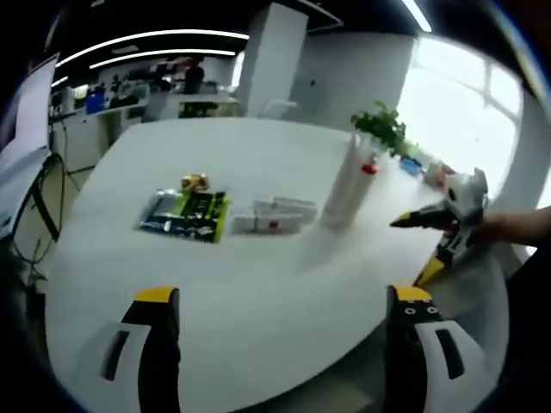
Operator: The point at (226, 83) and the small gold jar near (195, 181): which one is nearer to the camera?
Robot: The small gold jar near (195, 181) is closest.
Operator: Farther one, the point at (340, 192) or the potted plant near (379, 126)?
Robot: My answer is the potted plant near (379, 126).
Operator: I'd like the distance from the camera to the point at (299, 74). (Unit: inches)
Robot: Maybe 124.1 inches.
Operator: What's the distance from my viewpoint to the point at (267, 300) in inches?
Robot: Somewhere near 8.2 inches.
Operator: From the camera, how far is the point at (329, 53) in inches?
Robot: The point at (329, 53) sits about 96.9 inches away.
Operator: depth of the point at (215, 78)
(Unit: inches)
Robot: 158.2 inches.
